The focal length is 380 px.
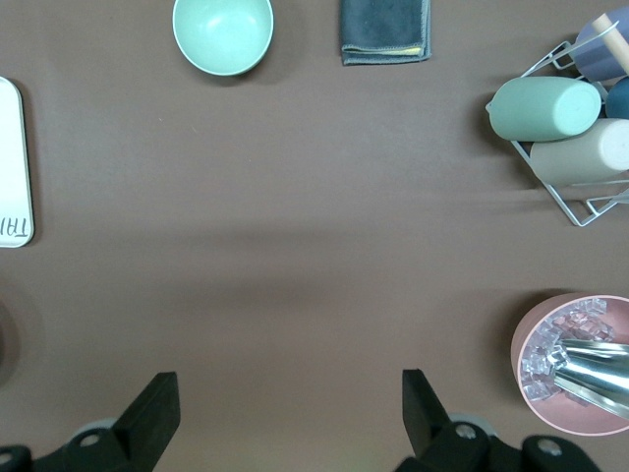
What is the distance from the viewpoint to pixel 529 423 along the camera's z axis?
0.610 meters

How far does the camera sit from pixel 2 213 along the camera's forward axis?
0.616 metres

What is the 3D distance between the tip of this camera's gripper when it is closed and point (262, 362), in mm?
492

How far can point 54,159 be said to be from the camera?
1.969ft

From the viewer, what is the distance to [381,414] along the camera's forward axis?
62.6 centimetres

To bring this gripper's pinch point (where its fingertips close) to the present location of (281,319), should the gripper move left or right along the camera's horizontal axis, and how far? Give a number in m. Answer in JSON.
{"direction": "left", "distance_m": 0.046}

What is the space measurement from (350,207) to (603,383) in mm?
418

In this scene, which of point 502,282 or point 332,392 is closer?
point 502,282

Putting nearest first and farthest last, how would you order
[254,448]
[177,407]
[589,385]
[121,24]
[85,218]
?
[177,407]
[589,385]
[121,24]
[85,218]
[254,448]

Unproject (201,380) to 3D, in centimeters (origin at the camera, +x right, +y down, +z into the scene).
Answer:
(-19.4, 24.1, 64.0)

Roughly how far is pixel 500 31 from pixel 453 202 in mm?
243

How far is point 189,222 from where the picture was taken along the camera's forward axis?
1.968 feet

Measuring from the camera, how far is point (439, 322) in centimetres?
59.6

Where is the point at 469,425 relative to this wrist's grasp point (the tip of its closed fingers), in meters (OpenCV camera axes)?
(0.054, -0.007, -0.057)

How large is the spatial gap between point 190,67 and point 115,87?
0.122 m

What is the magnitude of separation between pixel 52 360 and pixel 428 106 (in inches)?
29.49

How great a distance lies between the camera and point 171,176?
591 mm

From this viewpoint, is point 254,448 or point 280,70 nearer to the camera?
point 280,70

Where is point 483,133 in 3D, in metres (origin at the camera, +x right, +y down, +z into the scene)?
(0.241, -0.151, 0.549)

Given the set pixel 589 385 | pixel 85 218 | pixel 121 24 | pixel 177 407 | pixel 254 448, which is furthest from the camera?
pixel 254 448

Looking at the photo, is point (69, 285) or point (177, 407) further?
point (69, 285)

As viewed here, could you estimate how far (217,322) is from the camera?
0.622m

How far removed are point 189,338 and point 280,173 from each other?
0.313m

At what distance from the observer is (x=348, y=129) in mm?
561

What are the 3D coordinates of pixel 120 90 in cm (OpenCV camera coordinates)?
(-30.0, -22.4, 57.6)

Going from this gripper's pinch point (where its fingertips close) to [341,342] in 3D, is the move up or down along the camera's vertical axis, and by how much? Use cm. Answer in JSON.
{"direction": "down", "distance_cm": 10.9}

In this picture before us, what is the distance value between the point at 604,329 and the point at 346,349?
0.377 m
